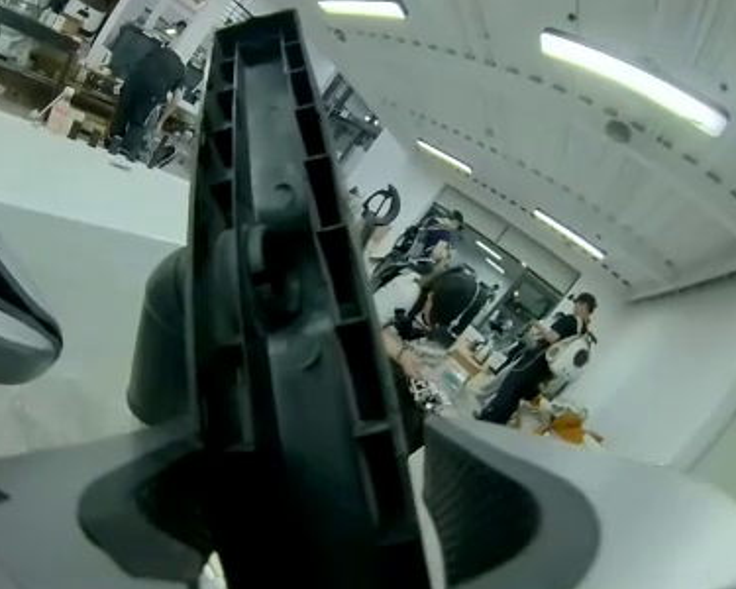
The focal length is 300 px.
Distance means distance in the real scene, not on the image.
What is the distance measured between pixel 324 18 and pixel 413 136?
2.331m

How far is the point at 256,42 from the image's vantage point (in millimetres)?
110

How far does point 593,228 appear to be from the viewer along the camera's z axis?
3.926 m

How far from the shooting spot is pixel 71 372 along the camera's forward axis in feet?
2.419

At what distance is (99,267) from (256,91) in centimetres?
95.4

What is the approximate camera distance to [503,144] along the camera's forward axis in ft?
12.273

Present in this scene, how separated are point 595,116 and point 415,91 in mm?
2734

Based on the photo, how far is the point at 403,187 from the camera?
477.3 centimetres

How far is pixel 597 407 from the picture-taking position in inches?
124.83

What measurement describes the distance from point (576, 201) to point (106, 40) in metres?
6.396

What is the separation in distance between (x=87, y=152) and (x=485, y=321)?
17.082 ft

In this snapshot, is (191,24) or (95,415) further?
(191,24)

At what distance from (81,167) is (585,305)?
3903 mm

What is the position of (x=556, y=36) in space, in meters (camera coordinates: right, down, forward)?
(1.158, -1.467, 1.230)

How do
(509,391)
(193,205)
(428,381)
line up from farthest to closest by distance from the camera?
(509,391)
(428,381)
(193,205)

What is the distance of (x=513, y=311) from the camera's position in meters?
4.679

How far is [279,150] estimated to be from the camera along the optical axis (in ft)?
0.344

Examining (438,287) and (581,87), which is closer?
(438,287)

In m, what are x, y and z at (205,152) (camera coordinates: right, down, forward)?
(-0.062, -0.054, 0.096)

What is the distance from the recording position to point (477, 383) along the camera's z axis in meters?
3.669

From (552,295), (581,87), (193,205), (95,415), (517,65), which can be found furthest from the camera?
(552,295)

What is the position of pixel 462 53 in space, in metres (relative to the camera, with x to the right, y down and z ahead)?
(1.023, -2.408, 2.422)

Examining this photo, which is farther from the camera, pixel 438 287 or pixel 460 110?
pixel 460 110
